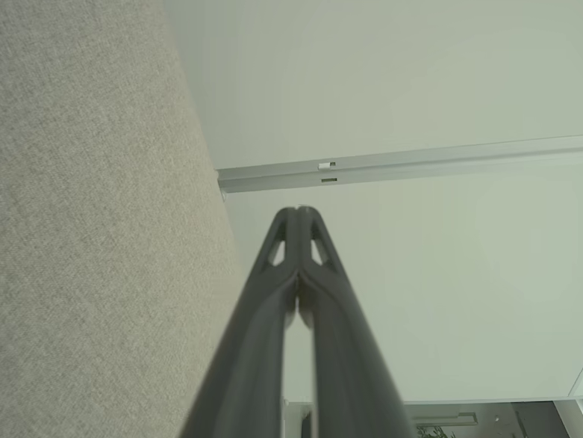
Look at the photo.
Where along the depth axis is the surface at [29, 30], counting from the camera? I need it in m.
0.159 meters
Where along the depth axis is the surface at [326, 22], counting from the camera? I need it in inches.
21.7 inches
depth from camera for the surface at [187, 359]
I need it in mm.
294 millimeters
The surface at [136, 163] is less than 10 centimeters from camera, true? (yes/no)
no
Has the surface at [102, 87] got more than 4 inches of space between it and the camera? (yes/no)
yes
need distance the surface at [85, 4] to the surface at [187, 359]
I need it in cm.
25.6 centimeters
